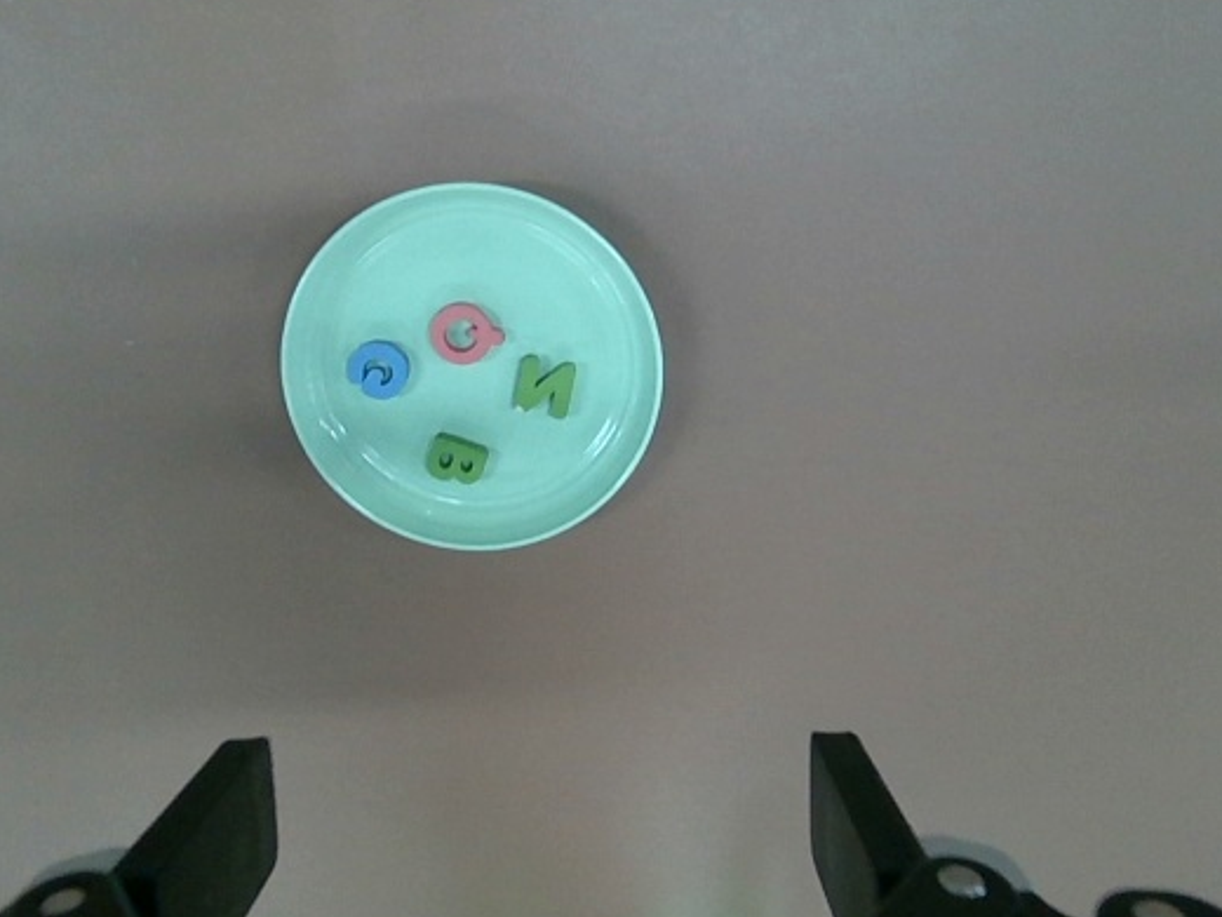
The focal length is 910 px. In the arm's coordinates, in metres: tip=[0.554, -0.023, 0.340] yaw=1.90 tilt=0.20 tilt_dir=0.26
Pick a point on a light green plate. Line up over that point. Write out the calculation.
Light green plate: at (499, 250)
Where the gripper would land: (583, 335)
Error right in the image: about -0.043 m
Error up in the image: about 0.045 m
Image right, in the arm's axes = (cos(yaw), sin(yaw)) = (cos(1.90), sin(1.90)) = (-0.323, 0.946)
Image up, in the arm's axes = (-sin(yaw), cos(yaw)) = (-0.946, -0.323)
Move = error right * image right + error up * image up = -0.043 * (-0.323, 0.946) + 0.045 * (-0.946, -0.323) = (-0.029, -0.055) m
Target = tip + move = (0.554, -0.023) + (-0.029, -0.055) = (0.525, -0.078) m
Length of the move = sqrt((-0.029)^2 + (-0.055)^2) = 0.062 m
Lined up already (within 0.02 m)? 0.062 >= 0.02, so no
